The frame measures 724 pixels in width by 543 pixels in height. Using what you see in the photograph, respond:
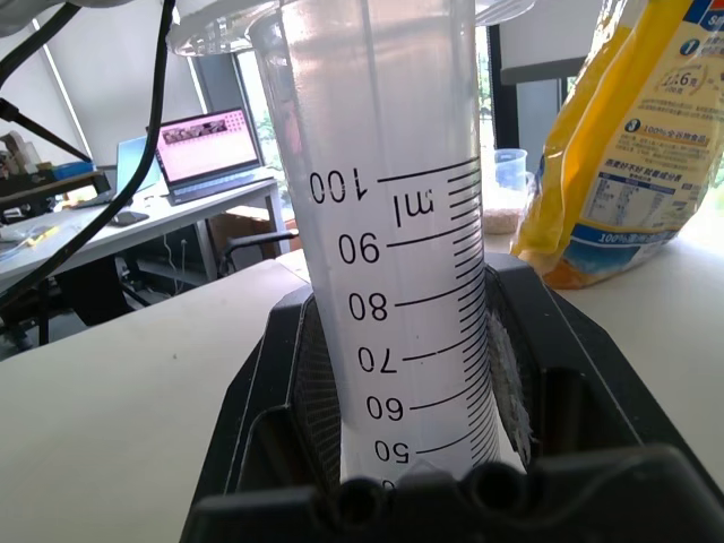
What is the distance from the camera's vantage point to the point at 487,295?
82 mm

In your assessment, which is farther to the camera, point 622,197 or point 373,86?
point 622,197

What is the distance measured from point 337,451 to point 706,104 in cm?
34.7

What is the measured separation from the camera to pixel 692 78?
11.17 inches

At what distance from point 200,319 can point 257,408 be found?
388mm

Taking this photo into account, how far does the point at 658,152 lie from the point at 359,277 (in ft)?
1.079

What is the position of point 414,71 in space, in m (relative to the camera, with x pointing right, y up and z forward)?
(0.008, 0.029, 0.064)

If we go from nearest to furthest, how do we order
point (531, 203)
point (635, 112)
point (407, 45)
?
point (407, 45) → point (635, 112) → point (531, 203)

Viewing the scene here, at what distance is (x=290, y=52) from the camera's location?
0.215 ft

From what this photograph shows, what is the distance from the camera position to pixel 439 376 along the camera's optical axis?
7.8 cm

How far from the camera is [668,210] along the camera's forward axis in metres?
0.329

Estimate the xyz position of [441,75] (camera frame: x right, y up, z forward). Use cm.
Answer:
(1.2, 2.9, 6.5)

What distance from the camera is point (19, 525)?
0.232m

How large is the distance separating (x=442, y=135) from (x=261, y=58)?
0.100ft

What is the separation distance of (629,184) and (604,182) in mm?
16

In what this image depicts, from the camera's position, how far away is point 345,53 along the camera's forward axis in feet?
0.206

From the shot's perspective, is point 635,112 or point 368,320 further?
point 635,112

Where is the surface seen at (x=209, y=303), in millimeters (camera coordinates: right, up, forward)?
(-150, -33, 456)

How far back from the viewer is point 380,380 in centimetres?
7.8

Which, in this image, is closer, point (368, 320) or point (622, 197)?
point (368, 320)

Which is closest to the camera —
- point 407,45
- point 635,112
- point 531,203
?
point 407,45

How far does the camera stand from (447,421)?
82 mm

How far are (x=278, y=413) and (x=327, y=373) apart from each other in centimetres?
2.0
